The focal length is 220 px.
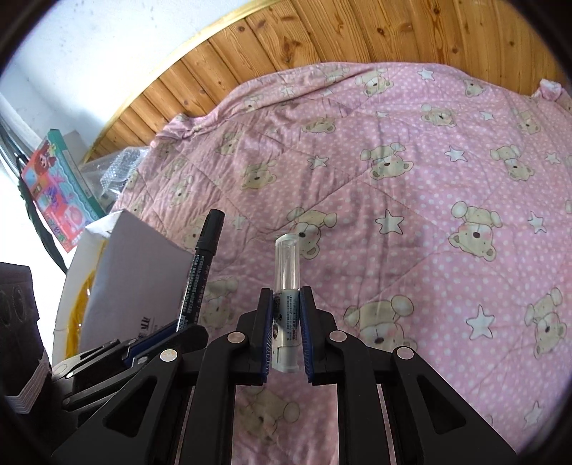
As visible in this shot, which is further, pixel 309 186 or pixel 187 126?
pixel 187 126

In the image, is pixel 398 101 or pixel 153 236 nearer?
pixel 153 236

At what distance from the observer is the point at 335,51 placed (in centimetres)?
28.2

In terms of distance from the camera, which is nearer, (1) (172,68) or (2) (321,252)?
(2) (321,252)

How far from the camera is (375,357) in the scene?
0.228 feet

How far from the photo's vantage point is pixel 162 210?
0.39 m

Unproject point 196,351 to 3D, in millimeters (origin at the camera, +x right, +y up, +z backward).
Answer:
(-34, -45, -74)

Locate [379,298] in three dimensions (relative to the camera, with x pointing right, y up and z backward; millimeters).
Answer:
(79, -50, -163)

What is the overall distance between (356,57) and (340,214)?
12.35 inches

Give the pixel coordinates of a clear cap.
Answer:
(286,286)

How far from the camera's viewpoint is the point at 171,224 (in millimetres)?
353

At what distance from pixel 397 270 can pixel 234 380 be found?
0.15 meters

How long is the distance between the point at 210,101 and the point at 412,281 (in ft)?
1.79

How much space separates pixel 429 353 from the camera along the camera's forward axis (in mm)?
122

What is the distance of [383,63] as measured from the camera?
260 mm

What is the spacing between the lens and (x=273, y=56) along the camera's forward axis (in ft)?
1.04

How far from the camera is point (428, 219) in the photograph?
0.17 meters

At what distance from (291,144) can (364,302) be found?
0.25 m
